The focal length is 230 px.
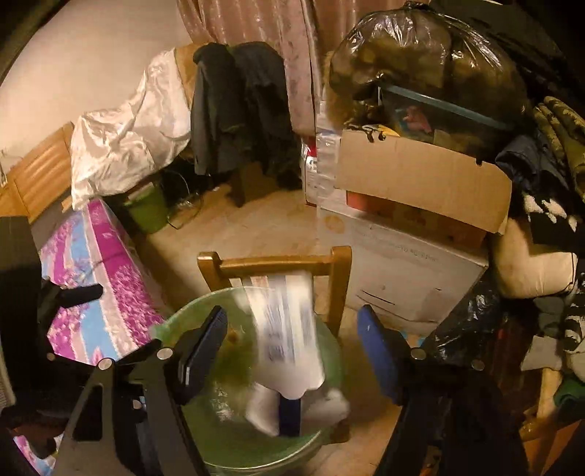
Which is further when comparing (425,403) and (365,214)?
(365,214)

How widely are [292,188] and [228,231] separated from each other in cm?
54.9

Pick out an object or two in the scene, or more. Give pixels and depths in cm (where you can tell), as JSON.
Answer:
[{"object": "shiny black plastic sack", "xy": [421, 55]}, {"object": "white box", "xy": [402, 271], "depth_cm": 57.4}, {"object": "white printed plastic wrapper", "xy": [285, 330]}, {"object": "crumpled white satin cloth", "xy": [124, 136], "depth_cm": 100.3}, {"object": "pinkish curtain", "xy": [278, 44]}]

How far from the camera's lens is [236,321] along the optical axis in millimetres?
326

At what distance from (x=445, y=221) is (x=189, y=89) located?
152.6 cm

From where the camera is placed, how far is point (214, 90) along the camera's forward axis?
2.673 ft

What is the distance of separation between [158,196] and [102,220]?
69.6 centimetres

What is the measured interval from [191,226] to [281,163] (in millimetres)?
694

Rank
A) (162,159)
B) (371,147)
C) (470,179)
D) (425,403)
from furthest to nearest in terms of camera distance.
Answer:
(162,159), (371,147), (470,179), (425,403)

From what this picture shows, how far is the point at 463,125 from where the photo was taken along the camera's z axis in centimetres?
27.5

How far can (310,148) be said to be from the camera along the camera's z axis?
1.141 m

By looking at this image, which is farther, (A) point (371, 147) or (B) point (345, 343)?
(B) point (345, 343)

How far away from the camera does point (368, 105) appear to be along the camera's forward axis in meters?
0.624

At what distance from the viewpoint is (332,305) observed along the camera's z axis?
40.8cm

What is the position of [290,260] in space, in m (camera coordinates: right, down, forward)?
(-0.003, 0.017, 0.355)

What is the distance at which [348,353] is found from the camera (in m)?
0.732

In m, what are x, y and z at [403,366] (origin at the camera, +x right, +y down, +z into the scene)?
(0.044, 0.046, 0.072)

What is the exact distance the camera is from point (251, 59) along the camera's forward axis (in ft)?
2.527
